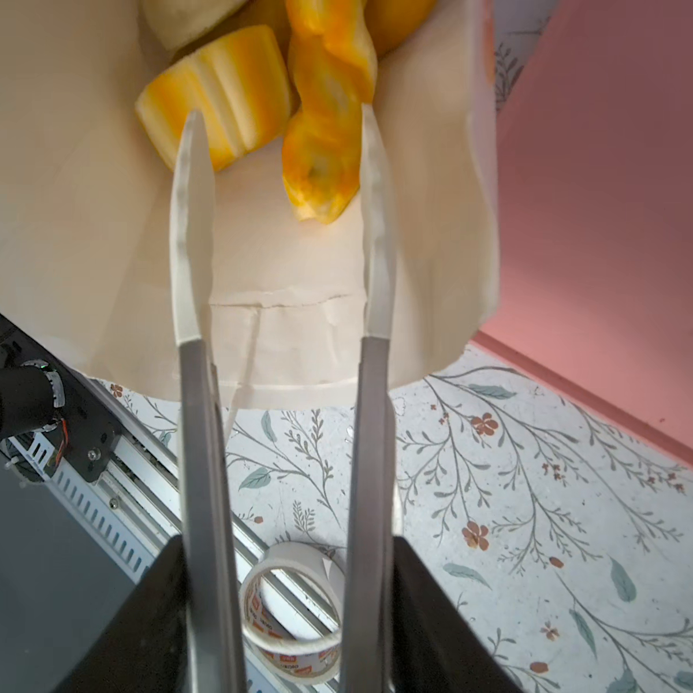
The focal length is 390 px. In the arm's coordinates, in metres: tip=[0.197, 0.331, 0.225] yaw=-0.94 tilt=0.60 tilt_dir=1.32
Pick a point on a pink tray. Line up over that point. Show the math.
Pink tray: at (672, 119)
Where the gripper would land: (286, 558)
Error right in the picture ~ 0.152 m
Error up in the picture ~ 0.164 m
Picture right, in the arm's axes = (cos(yaw), sin(yaw)) = (cos(-0.94), sin(-0.94)) = (0.590, -0.808)
Picture up, in the arm's axes = (-sin(yaw), cos(yaw)) = (0.808, 0.590)
Move = error right * picture right + error up * picture up = 0.152 * (0.590, -0.808) + 0.164 * (0.808, 0.590) = (0.222, -0.026) m
Goal = tip + move = (0.197, 0.331) + (0.222, -0.026) = (0.419, 0.305) m
Length of the move = sqrt(0.222**2 + (-0.026)**2) = 0.224 m
Lined up before the move (within 0.02 m)? 0.224 >= 0.02, so no
